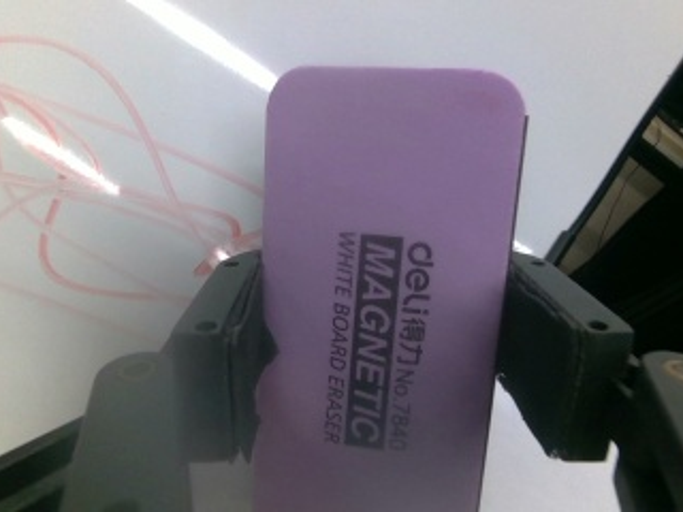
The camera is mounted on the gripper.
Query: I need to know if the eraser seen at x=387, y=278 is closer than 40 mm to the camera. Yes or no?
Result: No
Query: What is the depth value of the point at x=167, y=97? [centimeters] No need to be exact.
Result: It's 12 cm away.
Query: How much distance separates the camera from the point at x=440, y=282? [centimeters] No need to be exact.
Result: Approximately 8 cm.
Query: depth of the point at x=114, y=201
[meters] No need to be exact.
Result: Looks like 0.12 m.
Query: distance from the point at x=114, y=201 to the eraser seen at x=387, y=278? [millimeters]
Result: About 82 mm.
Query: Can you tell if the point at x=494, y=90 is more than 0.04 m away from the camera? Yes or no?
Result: Yes
